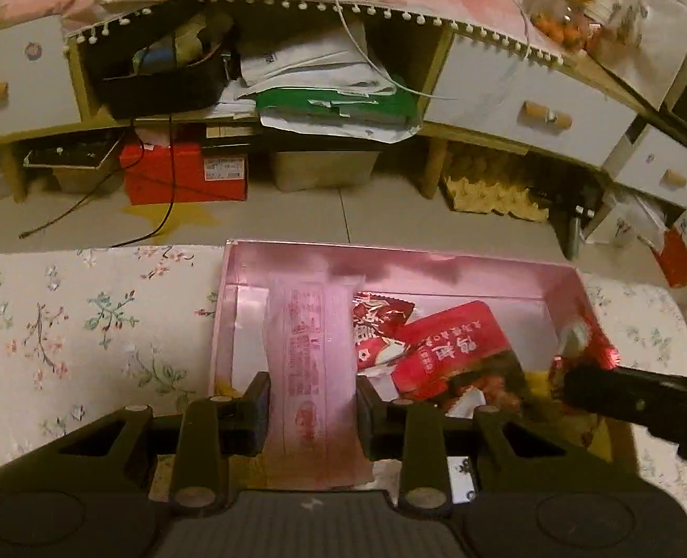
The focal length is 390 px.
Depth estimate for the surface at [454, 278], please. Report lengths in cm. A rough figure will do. 26 centimetres
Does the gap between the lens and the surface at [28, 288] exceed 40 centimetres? no
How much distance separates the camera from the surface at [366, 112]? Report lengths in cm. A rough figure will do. 53 centimetres
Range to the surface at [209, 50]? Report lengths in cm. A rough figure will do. 47 centimetres
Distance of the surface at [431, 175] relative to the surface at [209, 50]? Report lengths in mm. 491 millimetres
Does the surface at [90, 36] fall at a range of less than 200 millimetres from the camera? no
